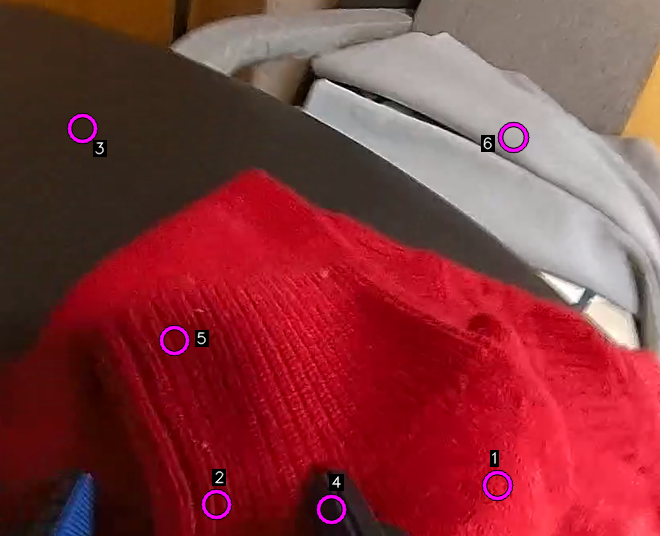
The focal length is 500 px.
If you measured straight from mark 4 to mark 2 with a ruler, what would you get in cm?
roughly 3.2 centimetres

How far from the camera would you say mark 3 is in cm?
roughly 31.2 centimetres

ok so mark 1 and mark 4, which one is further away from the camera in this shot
mark 1

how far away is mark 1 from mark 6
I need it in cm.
roughly 51.8 centimetres

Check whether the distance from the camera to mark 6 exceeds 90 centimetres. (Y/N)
N

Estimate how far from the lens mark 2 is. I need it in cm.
roughly 10.9 centimetres

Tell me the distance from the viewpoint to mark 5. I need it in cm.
roughly 14.3 centimetres

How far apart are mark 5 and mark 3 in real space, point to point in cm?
roughly 24.4 centimetres

